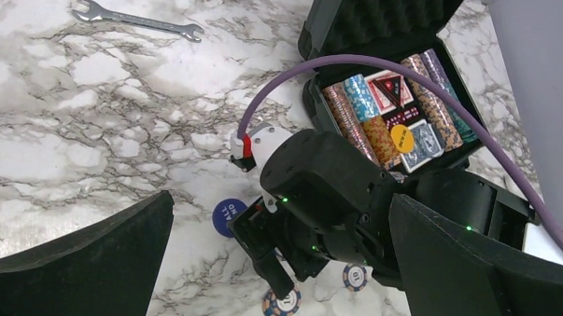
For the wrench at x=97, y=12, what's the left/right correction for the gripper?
23.1 centimeters to the left
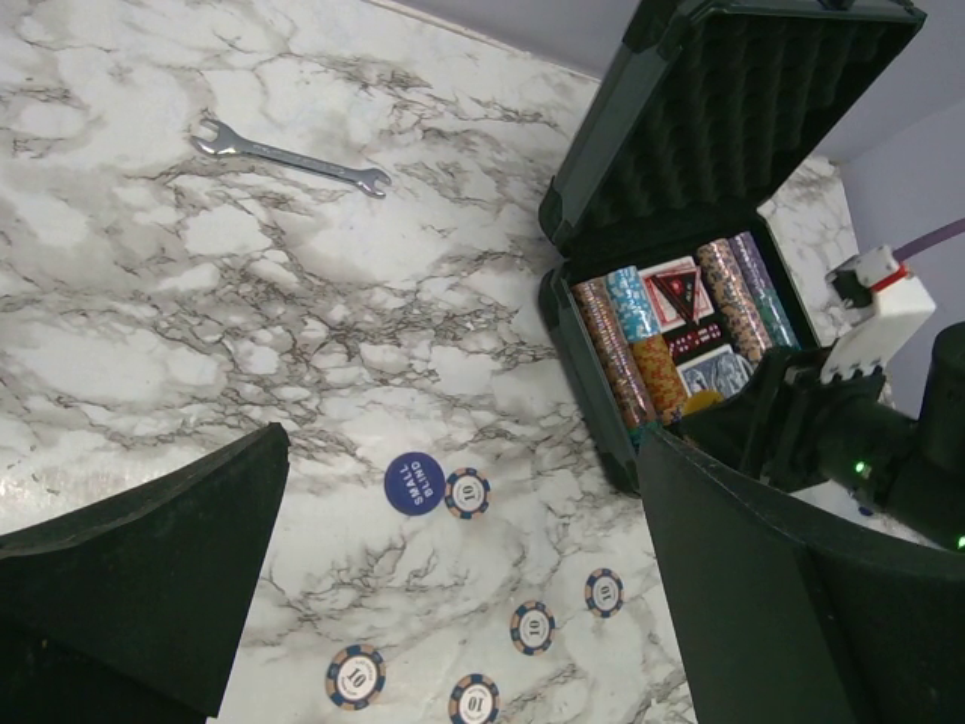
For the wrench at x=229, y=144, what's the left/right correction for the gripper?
18.8 centimeters to the left
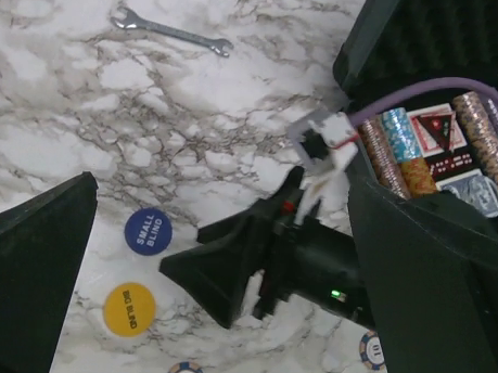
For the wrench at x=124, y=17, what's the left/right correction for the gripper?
13.1 centimeters to the left
